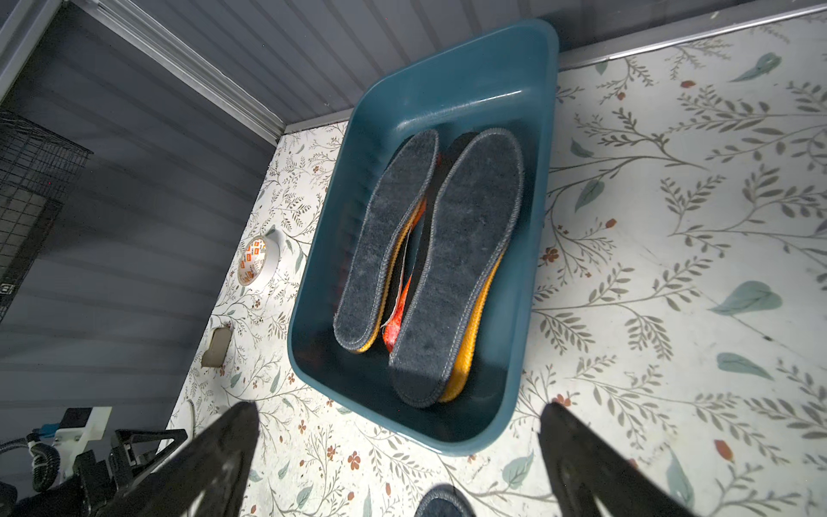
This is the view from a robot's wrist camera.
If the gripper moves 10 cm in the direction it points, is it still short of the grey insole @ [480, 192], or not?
Yep
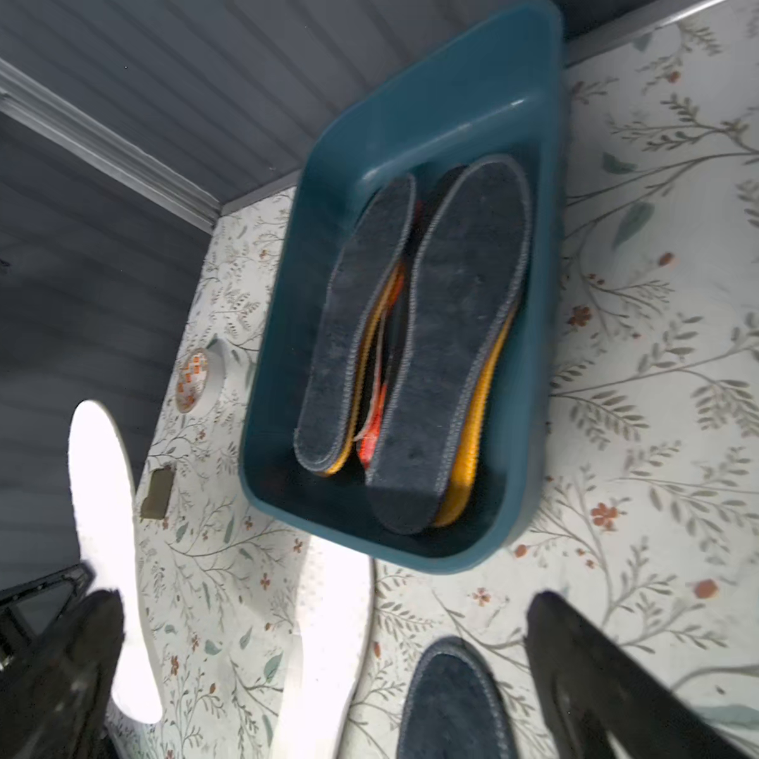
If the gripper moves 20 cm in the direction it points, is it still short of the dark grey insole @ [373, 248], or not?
Yep
